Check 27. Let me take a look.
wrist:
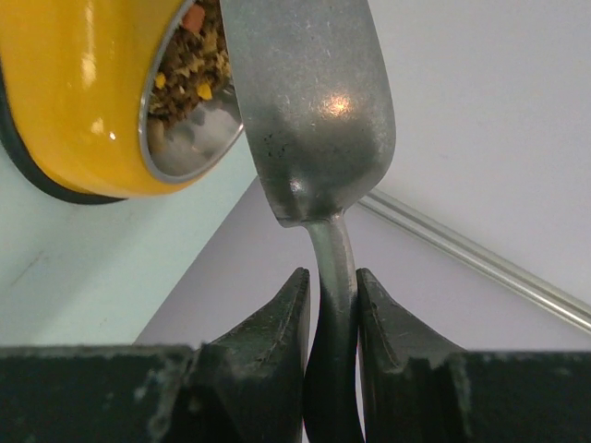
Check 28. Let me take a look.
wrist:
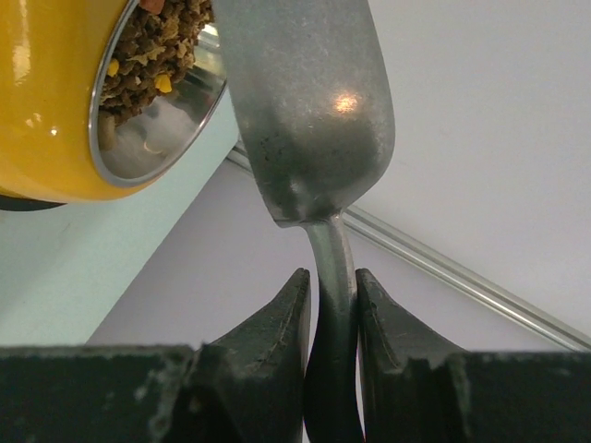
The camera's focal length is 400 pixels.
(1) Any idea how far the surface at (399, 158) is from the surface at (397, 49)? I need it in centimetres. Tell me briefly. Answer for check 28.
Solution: Somewhere around 15.6 cm.
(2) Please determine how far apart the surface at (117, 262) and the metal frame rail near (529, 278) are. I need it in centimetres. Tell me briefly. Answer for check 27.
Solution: Somewhere around 57.5 cm.
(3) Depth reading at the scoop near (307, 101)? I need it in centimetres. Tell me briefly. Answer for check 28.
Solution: Depth: 9.6 cm.
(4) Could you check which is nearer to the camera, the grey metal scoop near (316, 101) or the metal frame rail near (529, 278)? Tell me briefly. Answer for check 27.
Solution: The grey metal scoop is closest.
